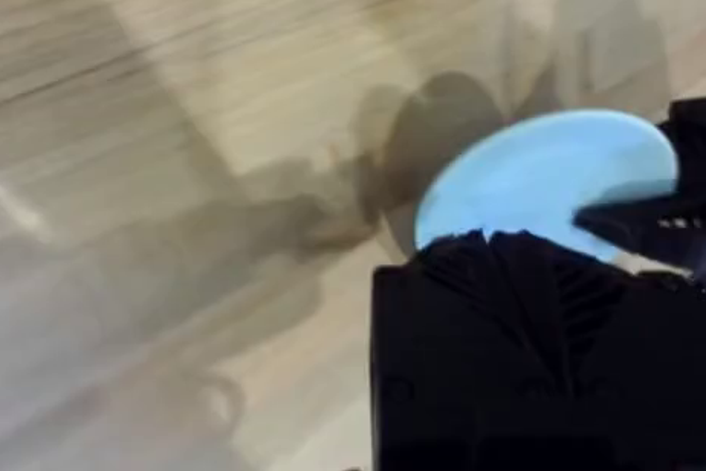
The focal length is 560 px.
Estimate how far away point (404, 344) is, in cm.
13.6
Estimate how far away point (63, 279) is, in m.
0.165
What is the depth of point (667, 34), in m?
0.414
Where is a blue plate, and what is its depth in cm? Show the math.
Position in the image: (572, 159)
Opposite edges: (440, 174), (673, 190)
Size in the image = √((673 − 440)² + (190 − 174)²) = 234 px
Real size ≈ 10.1 cm
Distance from the camera = focal length × real size / size in the image = 560 × 10.1 / 234 = 24.2 cm
